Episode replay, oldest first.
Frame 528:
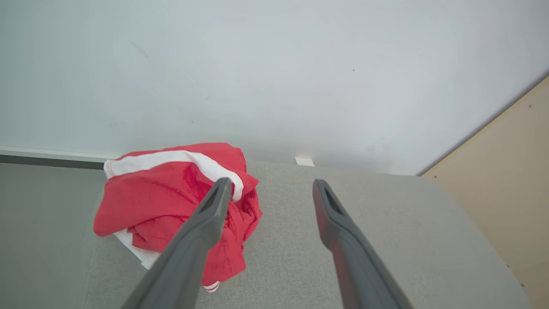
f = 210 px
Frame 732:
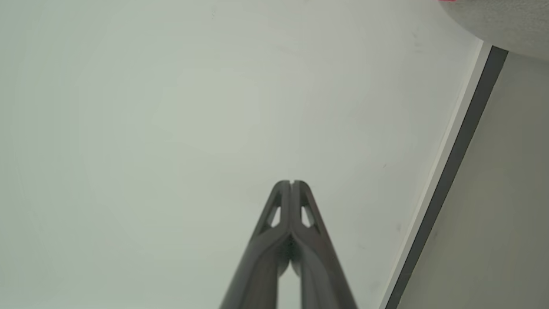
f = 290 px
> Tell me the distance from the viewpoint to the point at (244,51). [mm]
583 mm
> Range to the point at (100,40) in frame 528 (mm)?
355 mm
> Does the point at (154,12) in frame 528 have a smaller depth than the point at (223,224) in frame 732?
yes
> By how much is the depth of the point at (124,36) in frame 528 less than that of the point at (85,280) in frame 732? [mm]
515 mm
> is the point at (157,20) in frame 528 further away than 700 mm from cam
no
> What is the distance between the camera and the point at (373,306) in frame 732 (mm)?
952 mm
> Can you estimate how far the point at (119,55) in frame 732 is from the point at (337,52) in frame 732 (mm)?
423 mm
